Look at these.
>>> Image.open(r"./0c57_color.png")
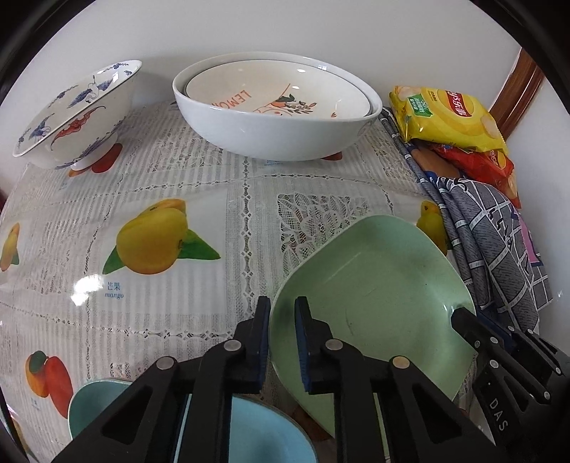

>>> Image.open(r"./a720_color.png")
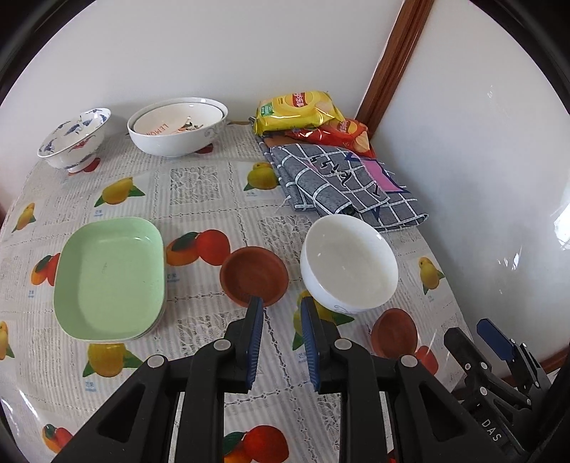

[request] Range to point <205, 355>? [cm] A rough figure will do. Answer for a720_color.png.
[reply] 7 centimeters
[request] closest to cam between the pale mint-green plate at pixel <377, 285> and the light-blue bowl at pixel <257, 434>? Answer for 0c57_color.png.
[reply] the light-blue bowl
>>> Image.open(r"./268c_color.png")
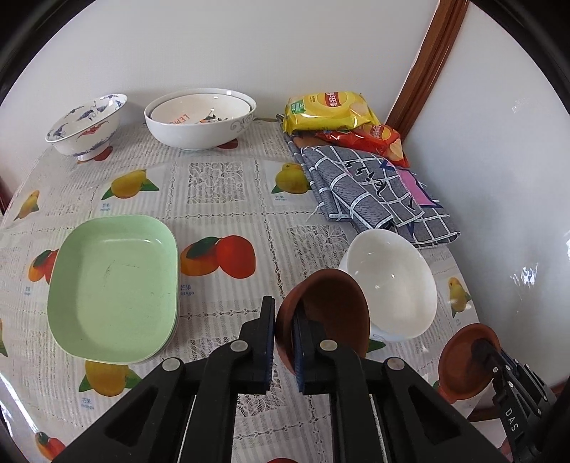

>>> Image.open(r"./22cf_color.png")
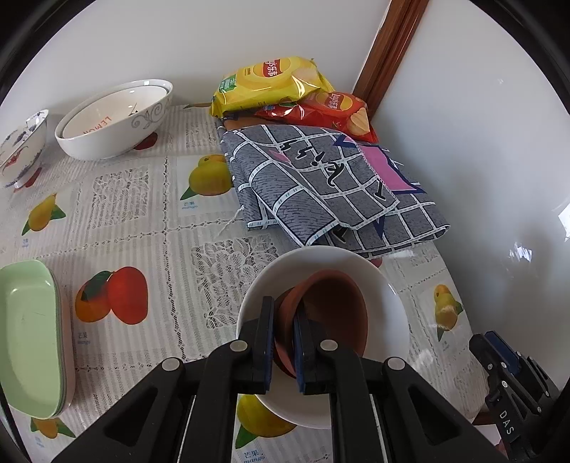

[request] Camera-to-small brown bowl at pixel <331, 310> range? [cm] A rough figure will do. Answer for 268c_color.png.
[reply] 14 centimeters
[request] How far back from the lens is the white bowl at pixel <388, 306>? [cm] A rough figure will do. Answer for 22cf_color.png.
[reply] 15 centimeters
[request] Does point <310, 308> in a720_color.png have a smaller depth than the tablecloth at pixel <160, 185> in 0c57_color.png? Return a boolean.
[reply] true
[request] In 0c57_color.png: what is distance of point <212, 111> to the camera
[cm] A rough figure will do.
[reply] 11 centimeters
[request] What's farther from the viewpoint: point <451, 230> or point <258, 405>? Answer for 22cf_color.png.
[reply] point <451, 230>
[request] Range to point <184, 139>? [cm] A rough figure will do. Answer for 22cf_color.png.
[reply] 27 centimeters
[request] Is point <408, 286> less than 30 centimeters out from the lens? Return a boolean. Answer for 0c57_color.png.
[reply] true
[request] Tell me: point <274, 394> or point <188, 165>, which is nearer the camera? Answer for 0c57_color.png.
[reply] point <274, 394>
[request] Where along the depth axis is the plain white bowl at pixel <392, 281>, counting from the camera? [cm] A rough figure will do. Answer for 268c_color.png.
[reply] 24 centimeters
